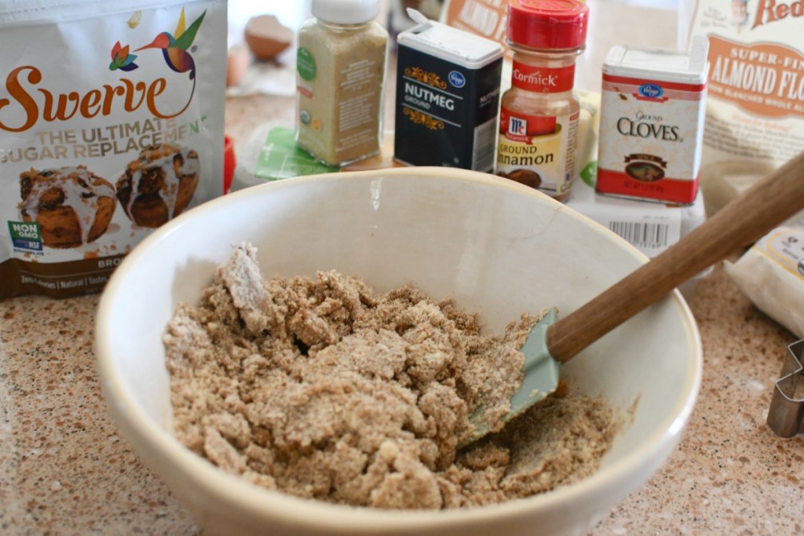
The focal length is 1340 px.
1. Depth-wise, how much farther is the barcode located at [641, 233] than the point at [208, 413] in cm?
13.9 centimetres.
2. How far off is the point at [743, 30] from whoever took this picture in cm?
75.2 centimetres.
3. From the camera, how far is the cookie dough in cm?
57.3 centimetres.
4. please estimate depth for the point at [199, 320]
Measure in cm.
60.0 centimetres.
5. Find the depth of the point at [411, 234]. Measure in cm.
65.6 centimetres.
